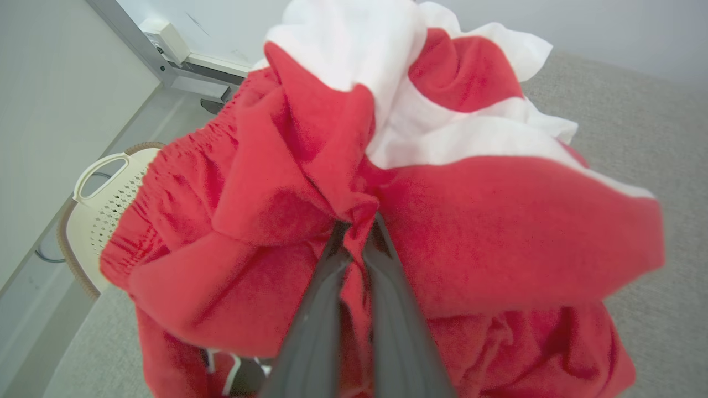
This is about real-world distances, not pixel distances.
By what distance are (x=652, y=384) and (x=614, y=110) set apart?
16.3 cm

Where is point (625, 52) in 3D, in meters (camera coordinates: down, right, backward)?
(-0.187, 0.311, -0.297)

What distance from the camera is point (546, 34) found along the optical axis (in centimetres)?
31.7

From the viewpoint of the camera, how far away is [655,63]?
0.291 m

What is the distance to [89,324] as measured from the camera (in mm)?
163

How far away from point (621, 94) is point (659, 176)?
70mm

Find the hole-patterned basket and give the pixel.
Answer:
(105, 204)

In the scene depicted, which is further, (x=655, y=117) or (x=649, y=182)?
(x=655, y=117)

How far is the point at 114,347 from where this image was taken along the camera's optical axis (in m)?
0.152

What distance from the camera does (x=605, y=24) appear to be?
0.285 m

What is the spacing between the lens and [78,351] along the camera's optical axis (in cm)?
15.7

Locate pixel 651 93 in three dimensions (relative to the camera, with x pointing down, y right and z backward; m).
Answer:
(-0.085, 0.209, -0.181)

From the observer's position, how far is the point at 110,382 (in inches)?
5.67

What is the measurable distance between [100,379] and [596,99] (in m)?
0.360

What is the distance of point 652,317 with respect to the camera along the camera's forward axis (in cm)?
12.0

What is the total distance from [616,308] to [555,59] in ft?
0.601
